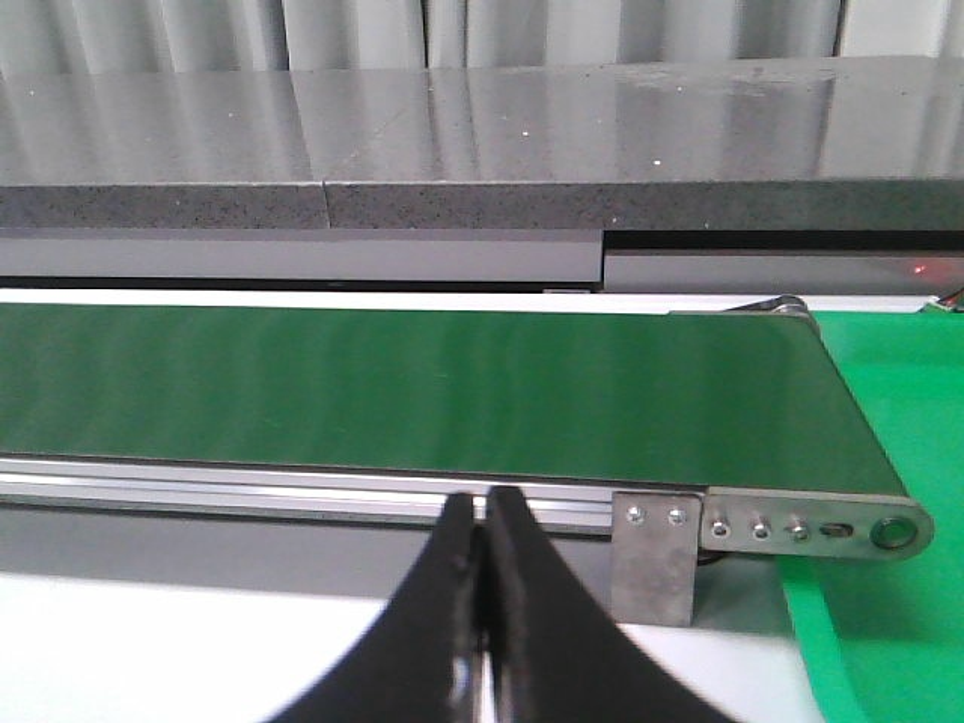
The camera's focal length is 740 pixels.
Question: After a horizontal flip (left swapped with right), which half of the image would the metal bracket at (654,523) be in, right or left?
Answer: Left.

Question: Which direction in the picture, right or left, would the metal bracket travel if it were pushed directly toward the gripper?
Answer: Left.

